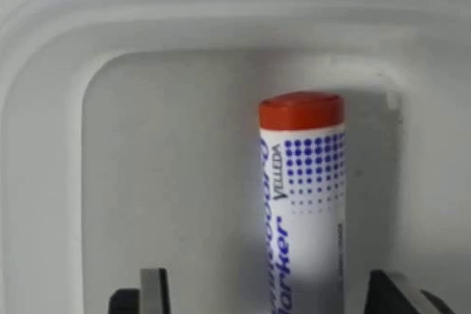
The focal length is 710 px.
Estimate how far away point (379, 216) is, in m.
0.188
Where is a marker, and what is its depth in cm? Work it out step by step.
Position in the image: (308, 202)
Edge pixels: (268, 276), (344, 274)
Apparent size = √((344 - 268)² + (276 - 274)²) = 76 px
True size ≈ 1.9 cm
Distance = focal length × true size / apparent size = 710 × 1.9 / 76 = 17.8 cm
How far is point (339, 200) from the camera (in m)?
0.172
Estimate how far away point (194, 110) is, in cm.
18.2
